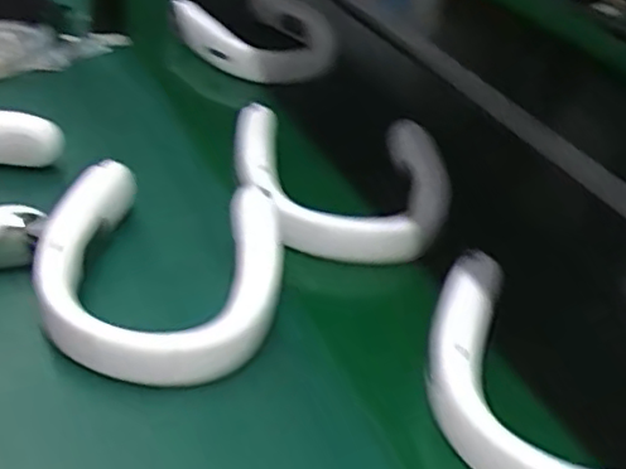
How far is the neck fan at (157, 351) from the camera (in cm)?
56.4
